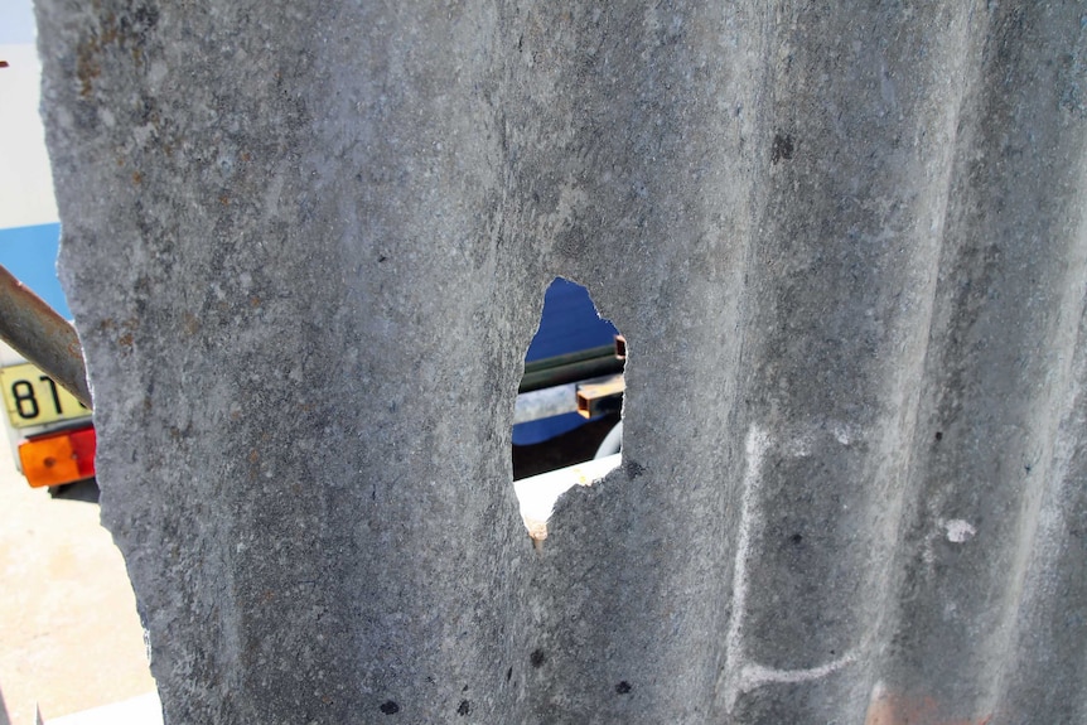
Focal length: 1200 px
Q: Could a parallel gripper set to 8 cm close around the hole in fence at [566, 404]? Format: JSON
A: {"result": true}
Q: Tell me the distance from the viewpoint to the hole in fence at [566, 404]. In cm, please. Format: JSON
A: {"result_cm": 63.1}
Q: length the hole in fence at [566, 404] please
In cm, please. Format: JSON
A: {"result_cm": 14.5}
